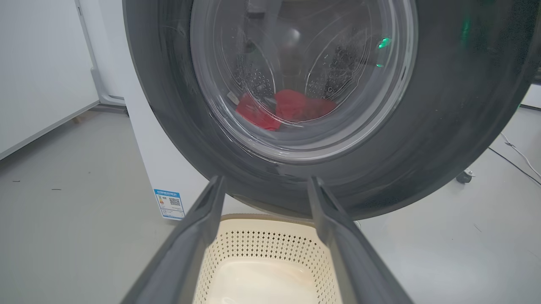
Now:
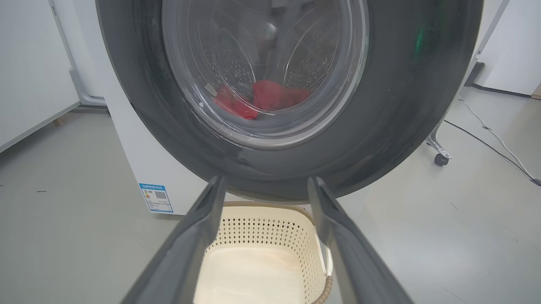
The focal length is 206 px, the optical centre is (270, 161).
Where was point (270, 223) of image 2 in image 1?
[285, 239]
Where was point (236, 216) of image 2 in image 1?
[250, 229]
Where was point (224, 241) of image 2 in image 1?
[236, 253]
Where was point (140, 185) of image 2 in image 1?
[155, 190]
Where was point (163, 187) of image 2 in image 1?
[178, 194]
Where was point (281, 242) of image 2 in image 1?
[295, 258]
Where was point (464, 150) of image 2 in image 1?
[487, 168]
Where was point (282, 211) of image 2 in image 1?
[299, 226]
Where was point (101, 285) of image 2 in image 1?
[109, 291]
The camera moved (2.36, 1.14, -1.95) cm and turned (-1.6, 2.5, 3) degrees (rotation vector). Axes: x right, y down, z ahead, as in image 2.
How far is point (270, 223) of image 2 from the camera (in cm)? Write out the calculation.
Match in image 1: (285, 239)
Lens distortion: small
With the camera's turn undone = (285, 239) rotated by (1.6, -2.5, -3) degrees = (280, 232)
Parallax in x = 280 − 270 = 10 px
Pixels from centre = 280 − 270 = 10 px
Depth = (focal length × move right − pixels from centre × move ahead) / parallax = (206 × 2.36 − 10 × (-1.95)) / 10 = (486.16 − (-19.5)) / 10 = 505.66 / 10 = 50.6 cm
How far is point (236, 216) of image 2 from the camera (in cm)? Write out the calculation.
Match in image 1: (250, 229)
Lens distortion: small
With the camera's turn undone = (250, 229) rotated by (1.6, -2.5, -3) degrees = (245, 224)
Parallax in x = 245 − 236 = 9 px, too small to triangulate
Depth ≈ 48.8 cm
